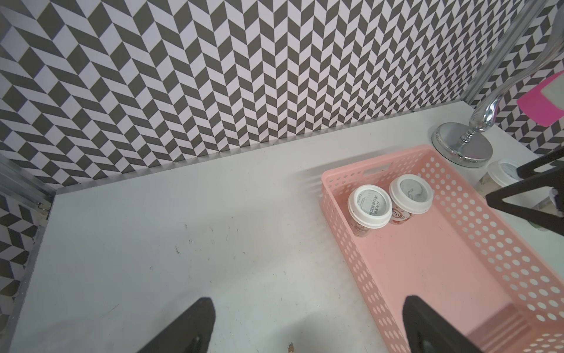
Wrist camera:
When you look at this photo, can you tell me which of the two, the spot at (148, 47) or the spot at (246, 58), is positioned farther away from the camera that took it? the spot at (246, 58)
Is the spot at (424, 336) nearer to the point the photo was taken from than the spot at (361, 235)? yes
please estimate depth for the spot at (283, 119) 48.8 centimetres
